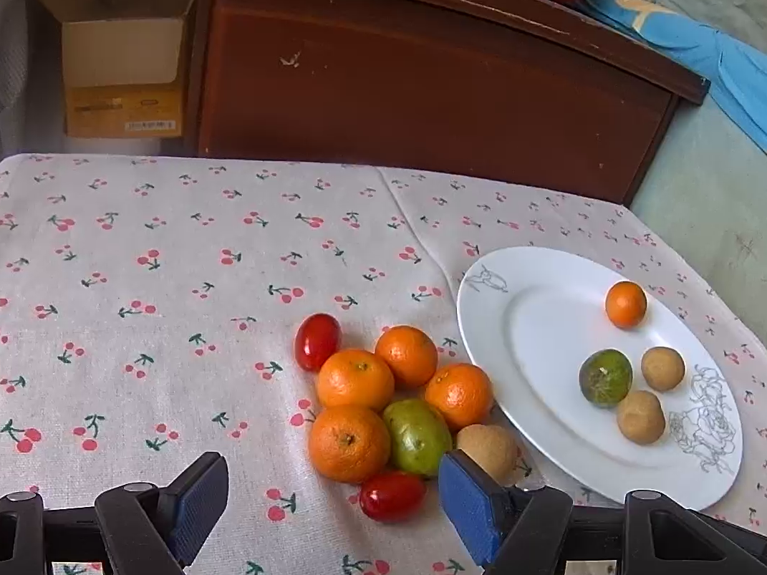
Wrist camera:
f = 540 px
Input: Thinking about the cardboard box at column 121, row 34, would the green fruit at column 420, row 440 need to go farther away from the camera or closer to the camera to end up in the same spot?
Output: farther
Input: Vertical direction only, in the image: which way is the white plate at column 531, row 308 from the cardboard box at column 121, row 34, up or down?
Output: down
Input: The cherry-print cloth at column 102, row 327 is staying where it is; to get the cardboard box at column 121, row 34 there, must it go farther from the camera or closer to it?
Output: closer
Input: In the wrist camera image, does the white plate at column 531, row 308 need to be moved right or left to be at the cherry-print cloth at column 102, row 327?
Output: left
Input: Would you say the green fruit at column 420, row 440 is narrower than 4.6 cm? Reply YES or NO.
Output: YES.
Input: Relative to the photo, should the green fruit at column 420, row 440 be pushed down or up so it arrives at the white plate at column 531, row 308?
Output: up
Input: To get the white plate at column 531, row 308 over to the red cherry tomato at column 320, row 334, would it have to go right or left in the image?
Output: left
